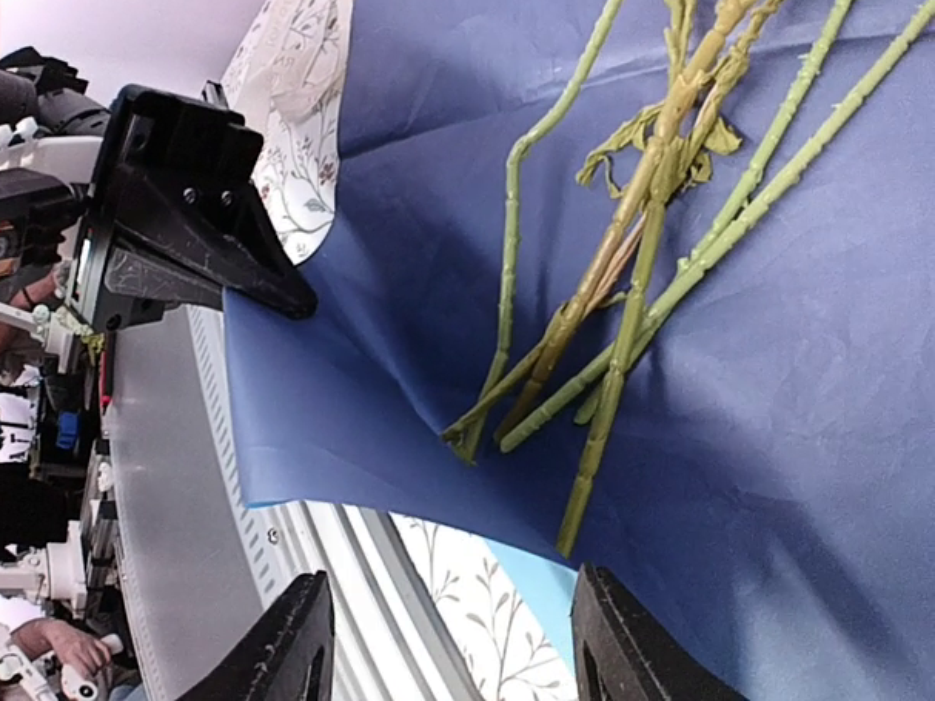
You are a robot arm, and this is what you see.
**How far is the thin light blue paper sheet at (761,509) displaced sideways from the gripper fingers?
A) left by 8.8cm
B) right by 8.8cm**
B

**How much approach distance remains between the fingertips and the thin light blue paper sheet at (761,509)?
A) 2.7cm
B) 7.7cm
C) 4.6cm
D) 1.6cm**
A

